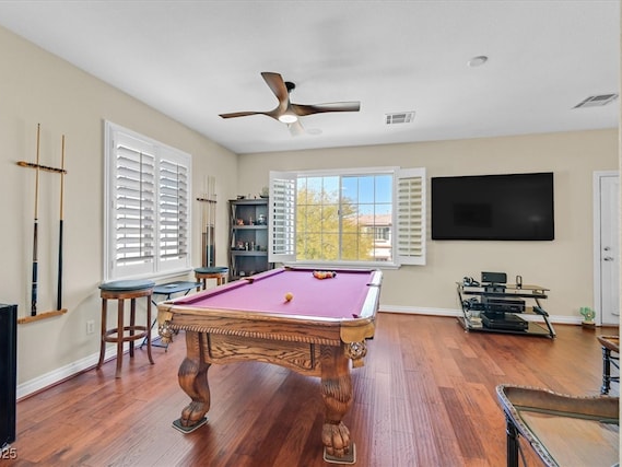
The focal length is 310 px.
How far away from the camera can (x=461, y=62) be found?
266cm

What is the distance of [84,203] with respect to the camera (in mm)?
2789

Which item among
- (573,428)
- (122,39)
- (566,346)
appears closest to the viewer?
(573,428)

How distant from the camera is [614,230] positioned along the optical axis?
14.1 feet

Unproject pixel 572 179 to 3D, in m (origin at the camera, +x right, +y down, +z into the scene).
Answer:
(3.67, -0.76, 4.42)

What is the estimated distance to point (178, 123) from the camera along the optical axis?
3999 mm

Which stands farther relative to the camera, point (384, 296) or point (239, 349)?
point (384, 296)

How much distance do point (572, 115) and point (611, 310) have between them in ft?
8.84

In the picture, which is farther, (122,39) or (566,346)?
(566,346)

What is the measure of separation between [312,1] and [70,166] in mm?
2402

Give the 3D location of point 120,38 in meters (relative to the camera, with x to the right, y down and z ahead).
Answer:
(-1.44, -1.47, 2.30)

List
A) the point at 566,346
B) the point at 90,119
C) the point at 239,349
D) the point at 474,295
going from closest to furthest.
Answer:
the point at 239,349, the point at 90,119, the point at 566,346, the point at 474,295

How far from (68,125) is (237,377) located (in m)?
2.64

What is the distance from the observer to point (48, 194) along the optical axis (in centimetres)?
249

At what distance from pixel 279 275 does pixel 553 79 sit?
3329 millimetres

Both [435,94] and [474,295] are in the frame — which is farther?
[474,295]

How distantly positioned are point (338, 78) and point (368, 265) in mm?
3011

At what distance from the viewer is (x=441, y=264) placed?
482 centimetres

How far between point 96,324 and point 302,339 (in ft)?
7.76

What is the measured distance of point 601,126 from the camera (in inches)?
166

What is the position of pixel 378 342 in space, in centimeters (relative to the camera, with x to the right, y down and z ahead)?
(78, 126, 359)

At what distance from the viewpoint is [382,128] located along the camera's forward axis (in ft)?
14.1

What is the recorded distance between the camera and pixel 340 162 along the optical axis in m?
5.24
